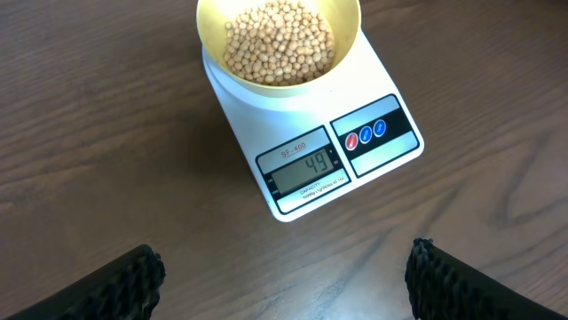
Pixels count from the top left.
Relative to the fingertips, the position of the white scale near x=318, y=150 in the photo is higher.
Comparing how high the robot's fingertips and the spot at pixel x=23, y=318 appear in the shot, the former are higher.
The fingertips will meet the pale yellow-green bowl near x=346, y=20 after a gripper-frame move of 0.047 m right, 0.071 m up and 0.177 m forward.
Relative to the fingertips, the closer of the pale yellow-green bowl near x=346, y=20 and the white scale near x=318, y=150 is the white scale.
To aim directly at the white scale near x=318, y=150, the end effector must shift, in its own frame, down.
